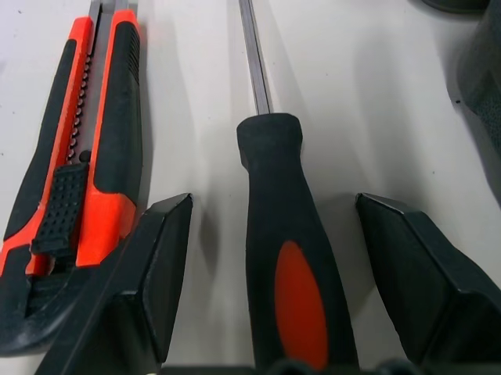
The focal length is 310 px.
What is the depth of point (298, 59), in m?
0.131
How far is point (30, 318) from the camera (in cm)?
7.8
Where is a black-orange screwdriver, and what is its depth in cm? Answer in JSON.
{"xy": [286, 273], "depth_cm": 7.7}
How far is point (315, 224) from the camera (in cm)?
8.5
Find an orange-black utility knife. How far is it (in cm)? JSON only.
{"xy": [79, 180], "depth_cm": 9.6}
